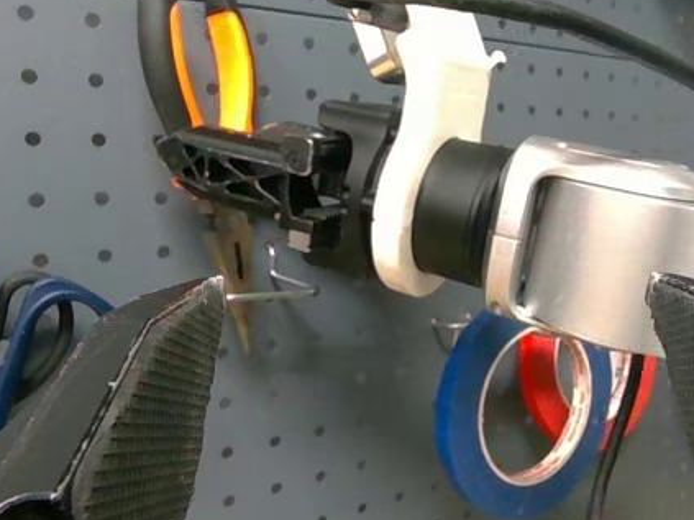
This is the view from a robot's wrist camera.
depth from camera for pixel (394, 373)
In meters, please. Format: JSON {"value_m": 0.36}
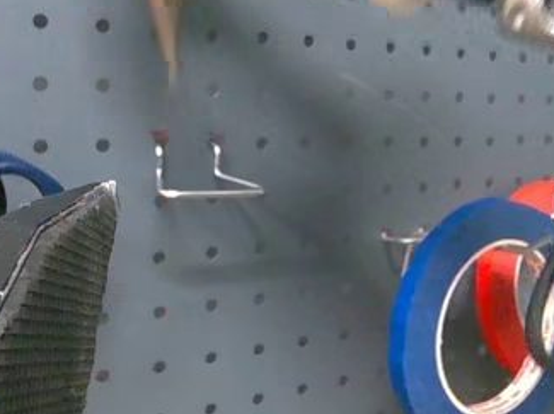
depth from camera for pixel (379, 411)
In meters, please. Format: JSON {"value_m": 0.38}
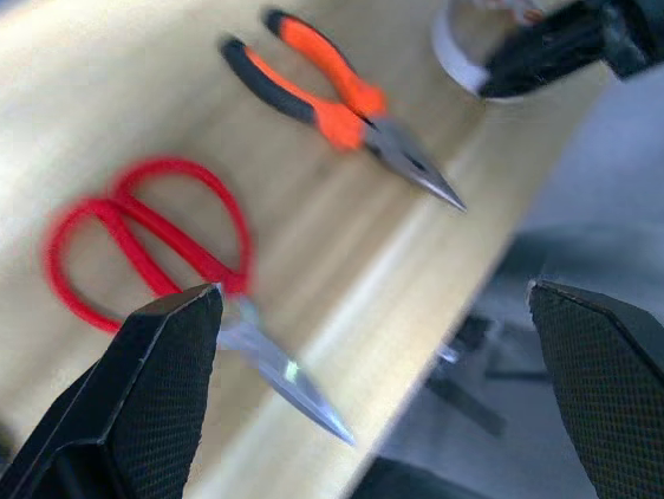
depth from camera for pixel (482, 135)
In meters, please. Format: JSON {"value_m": 0.30}
